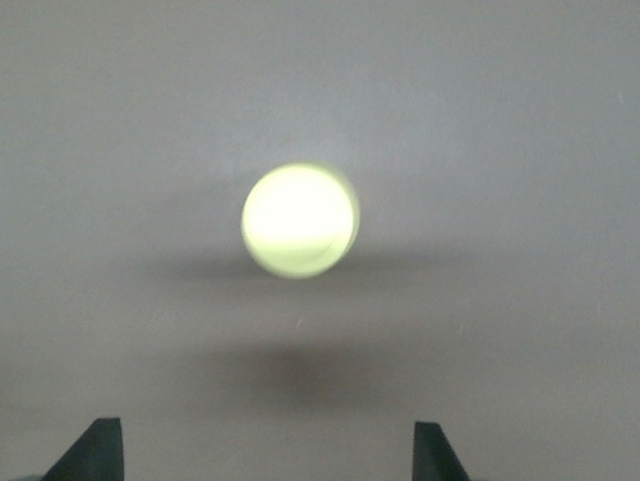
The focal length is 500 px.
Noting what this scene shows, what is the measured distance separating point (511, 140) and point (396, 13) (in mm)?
110

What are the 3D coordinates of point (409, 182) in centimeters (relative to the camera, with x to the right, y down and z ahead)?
(5.8, -3.8, 32.7)

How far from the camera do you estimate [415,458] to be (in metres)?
0.143

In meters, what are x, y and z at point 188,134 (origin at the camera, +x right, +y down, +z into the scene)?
(-0.087, -0.069, 0.325)

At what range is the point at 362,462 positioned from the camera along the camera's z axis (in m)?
0.340

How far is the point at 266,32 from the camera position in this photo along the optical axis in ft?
1.053

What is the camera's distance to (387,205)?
12.93 inches

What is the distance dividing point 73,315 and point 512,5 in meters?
0.356

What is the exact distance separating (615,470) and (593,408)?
4.7 centimetres

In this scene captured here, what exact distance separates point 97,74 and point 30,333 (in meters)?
0.183

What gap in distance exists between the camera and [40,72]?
323mm

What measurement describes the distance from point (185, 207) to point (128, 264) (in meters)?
0.055

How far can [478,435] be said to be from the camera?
33.9cm

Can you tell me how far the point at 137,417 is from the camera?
13.35 inches

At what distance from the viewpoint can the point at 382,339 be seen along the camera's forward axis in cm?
33.4

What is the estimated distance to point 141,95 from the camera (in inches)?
12.74

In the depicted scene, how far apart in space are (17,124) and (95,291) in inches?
4.83

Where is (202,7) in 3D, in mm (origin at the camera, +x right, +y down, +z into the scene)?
(-76, -151, 320)
